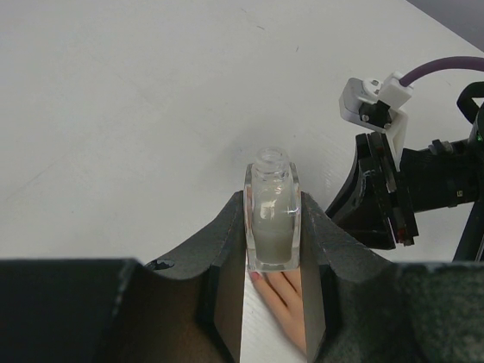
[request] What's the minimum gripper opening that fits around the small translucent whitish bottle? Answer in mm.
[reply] 20mm.
